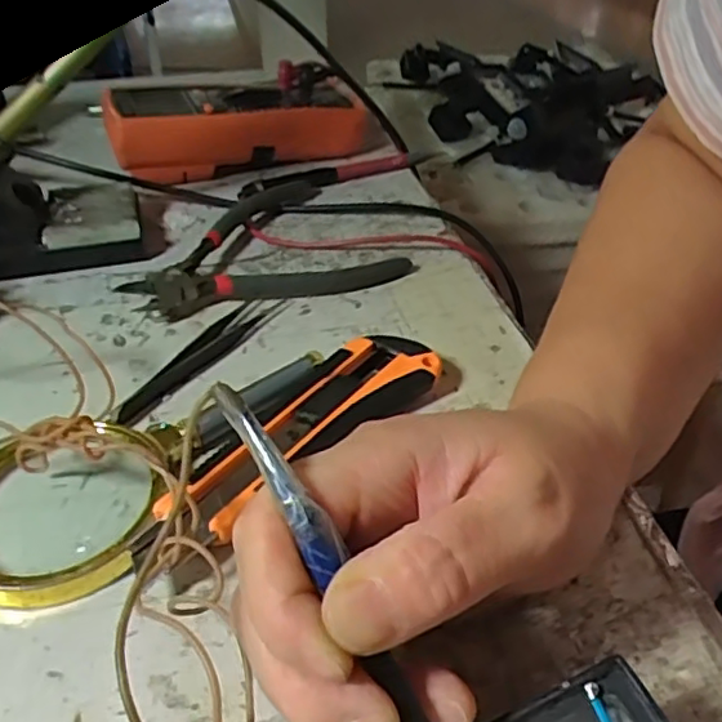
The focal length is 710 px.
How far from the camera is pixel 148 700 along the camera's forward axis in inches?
8.21

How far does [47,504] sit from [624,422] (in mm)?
207

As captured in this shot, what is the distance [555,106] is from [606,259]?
600 mm

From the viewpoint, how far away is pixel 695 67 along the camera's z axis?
0.286 m

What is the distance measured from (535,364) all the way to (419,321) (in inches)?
4.34

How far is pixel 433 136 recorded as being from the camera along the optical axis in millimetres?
908

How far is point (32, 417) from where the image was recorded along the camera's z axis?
0.314 metres

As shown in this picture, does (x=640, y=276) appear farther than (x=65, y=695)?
Yes

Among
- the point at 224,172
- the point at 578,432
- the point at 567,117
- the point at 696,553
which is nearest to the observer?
the point at 578,432

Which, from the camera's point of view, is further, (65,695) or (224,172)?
(224,172)

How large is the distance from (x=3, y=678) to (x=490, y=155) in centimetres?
72.5

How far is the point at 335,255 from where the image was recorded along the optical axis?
0.421 m

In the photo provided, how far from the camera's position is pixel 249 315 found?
1.205ft

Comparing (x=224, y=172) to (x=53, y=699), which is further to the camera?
(x=224, y=172)

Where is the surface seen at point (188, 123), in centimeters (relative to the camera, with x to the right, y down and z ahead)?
(-11.4, -15.7, 47.1)

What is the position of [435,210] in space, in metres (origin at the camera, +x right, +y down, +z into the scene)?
(0.047, -0.096, 0.456)

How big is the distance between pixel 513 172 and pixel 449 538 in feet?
2.219

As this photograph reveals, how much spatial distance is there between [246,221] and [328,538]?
12.46 inches

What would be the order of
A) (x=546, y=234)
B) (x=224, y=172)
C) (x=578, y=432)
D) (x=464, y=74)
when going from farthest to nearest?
(x=464, y=74), (x=546, y=234), (x=224, y=172), (x=578, y=432)

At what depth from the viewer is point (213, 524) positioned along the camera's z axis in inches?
9.55

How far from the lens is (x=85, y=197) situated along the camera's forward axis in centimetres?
42.9

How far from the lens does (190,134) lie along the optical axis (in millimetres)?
482

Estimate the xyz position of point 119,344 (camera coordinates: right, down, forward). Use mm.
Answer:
(-119, -8, 352)
